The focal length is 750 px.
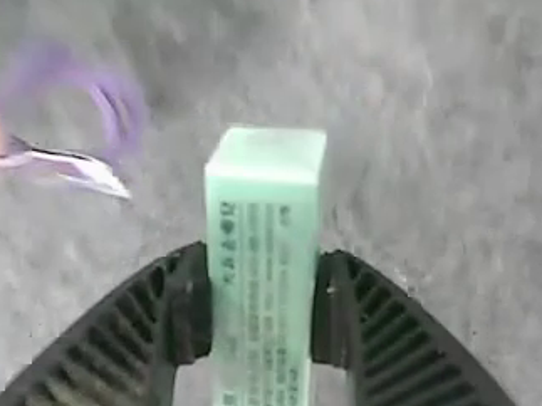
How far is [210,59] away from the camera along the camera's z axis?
252 millimetres

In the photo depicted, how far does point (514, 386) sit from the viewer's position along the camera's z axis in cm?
27.4

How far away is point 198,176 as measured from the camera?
261 millimetres

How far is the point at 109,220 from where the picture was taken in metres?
0.264

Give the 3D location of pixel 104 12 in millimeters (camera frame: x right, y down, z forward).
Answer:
(-55, -63, 249)

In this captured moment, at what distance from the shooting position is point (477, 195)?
26.0 centimetres

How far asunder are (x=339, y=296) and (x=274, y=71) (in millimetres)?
145

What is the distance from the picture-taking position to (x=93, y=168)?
260 mm

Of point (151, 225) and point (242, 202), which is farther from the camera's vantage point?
point (151, 225)

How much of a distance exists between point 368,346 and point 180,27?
168 millimetres

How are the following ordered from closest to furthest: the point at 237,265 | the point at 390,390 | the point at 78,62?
the point at 390,390 < the point at 237,265 < the point at 78,62

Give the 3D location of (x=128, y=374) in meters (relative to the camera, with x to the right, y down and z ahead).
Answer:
(-0.018, 0.022, 0.100)

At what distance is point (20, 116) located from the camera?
257 millimetres

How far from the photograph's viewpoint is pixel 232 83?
0.253 metres

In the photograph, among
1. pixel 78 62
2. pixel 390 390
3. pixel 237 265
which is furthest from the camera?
pixel 78 62

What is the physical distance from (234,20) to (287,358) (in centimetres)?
14.9

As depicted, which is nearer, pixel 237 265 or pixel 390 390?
pixel 390 390

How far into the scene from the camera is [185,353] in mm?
117

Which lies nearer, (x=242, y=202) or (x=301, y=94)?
(x=242, y=202)

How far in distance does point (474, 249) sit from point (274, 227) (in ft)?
0.539

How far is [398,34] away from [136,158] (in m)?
0.098

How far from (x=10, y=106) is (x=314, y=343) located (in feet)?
0.553

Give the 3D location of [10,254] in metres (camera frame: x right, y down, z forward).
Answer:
(-0.088, 0.017, 0.267)
